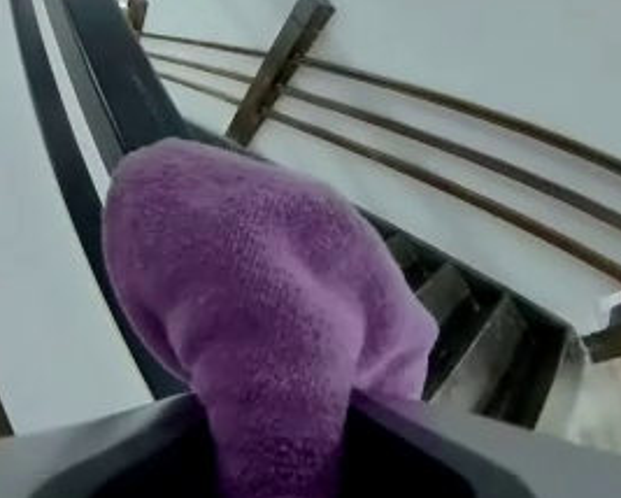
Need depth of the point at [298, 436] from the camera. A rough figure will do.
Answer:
The camera is 3 in from the point at [298, 436].
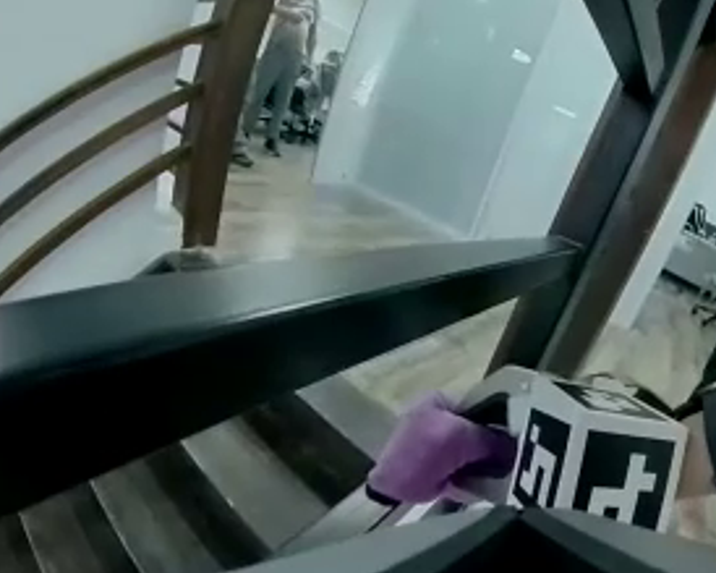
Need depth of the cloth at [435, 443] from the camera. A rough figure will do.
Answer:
The camera is 11 in from the cloth at [435, 443].
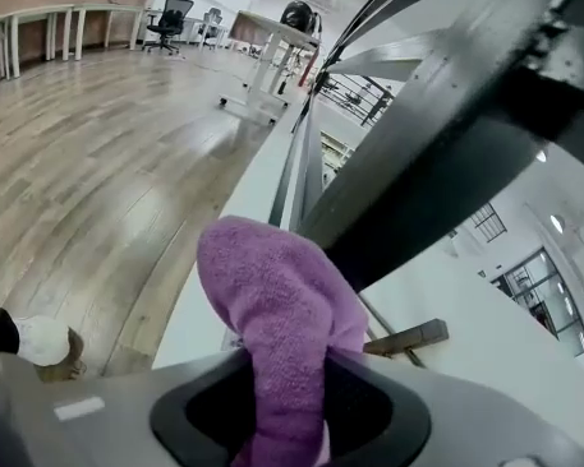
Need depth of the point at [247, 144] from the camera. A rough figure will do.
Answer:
The camera is 46 in from the point at [247, 144].
